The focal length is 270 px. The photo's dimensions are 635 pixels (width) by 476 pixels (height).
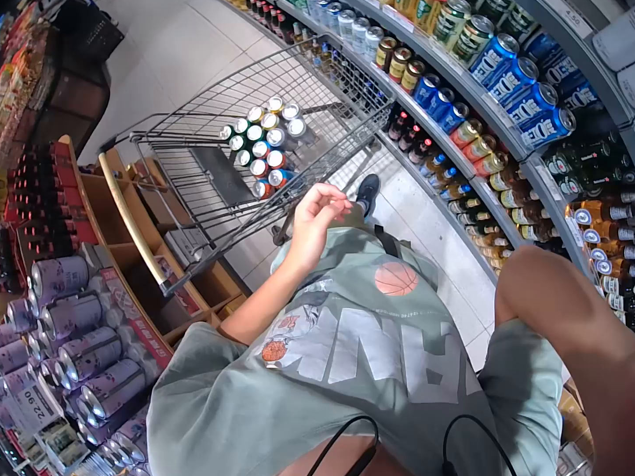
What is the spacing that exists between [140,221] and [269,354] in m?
1.186

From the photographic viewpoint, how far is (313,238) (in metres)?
0.357

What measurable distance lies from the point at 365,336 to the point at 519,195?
2.472 feet

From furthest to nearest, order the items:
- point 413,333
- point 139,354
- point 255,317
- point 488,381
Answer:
point 139,354 → point 255,317 → point 413,333 → point 488,381

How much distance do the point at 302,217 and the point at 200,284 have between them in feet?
4.059

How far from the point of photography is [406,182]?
139.6cm

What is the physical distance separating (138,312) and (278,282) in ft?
2.219

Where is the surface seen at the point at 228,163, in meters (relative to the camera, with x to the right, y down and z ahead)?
(-0.327, -0.269, 0.913)

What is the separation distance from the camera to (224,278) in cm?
149.6

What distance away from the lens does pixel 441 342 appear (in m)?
0.262

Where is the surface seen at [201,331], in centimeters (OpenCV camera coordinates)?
(-16.8, 13.0, 34.5)

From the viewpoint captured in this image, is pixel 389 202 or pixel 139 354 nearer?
pixel 139 354

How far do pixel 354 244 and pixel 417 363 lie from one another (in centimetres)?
33.5

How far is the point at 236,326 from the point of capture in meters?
0.387

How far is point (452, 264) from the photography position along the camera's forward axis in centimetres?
137.0

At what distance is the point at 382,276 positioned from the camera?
396mm

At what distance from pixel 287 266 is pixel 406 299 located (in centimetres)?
17.4

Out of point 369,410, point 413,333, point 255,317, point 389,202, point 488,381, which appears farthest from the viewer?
point 389,202

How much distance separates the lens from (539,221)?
0.629m

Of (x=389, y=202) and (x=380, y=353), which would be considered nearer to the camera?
(x=380, y=353)

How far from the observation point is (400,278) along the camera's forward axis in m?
0.384

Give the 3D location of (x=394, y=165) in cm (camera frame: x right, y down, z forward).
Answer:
(41.2, -40.2, 139.8)

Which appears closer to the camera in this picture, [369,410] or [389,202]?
[369,410]
